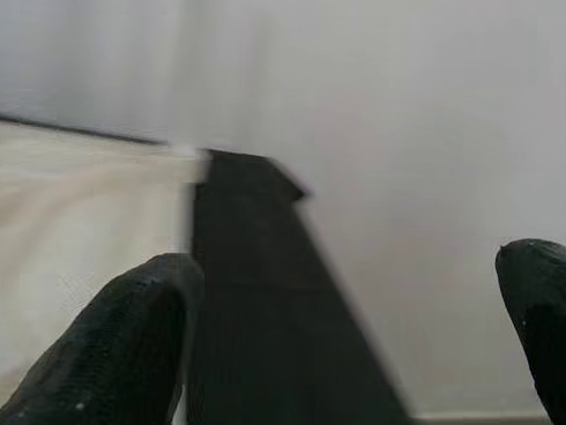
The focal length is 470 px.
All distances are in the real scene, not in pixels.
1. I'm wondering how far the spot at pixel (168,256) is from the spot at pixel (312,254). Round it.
~34 cm
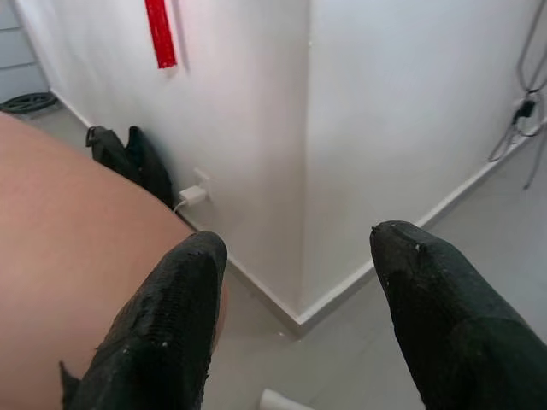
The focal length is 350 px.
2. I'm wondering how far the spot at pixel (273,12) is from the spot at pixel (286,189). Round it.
~30 cm
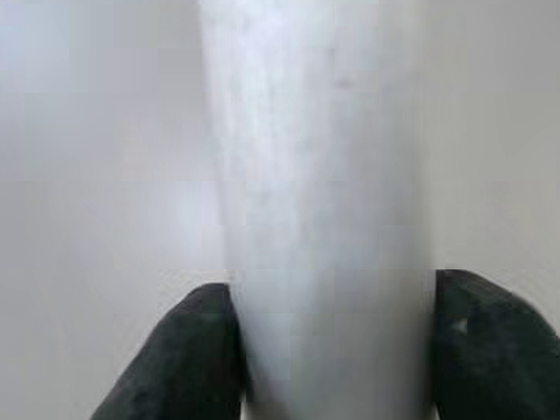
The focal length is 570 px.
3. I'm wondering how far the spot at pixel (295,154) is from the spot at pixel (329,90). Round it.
~1 cm
